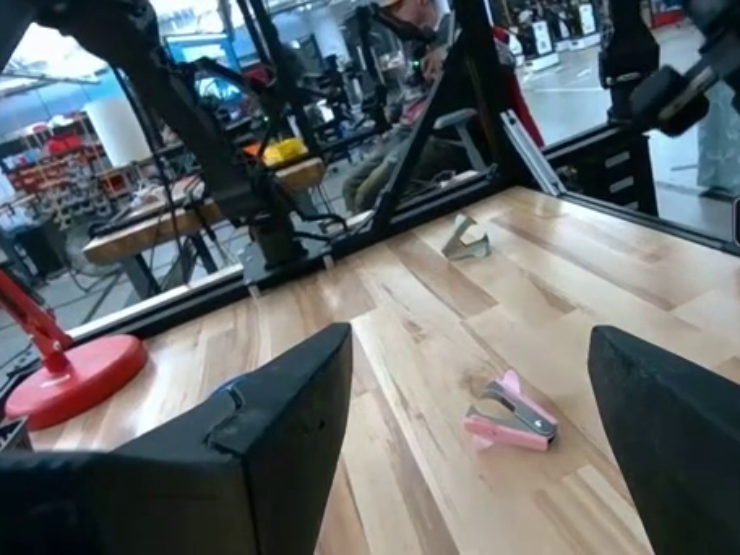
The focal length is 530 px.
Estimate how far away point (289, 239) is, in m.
0.75
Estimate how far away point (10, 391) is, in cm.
66.9
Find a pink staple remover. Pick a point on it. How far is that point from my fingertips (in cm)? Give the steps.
Where the fingertips would meet: pixel (479, 359), depth ≈ 11.0 cm
Pink staple remover: pixel (526, 430), depth ≈ 32.2 cm
Ahead = object depth - fingertip depth = 32.2 - 11.0 = 21.2 cm
Right of the fingertips ≈ 4.9 cm
Down from the fingertips ≈ 8.1 cm
Straight-line distance = sqrt(ahead^2 + right^2 + down^2) = sqrt(21.2^2 + 4.9^2 + 8.1^2) = 23.2 cm
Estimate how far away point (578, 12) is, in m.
3.96
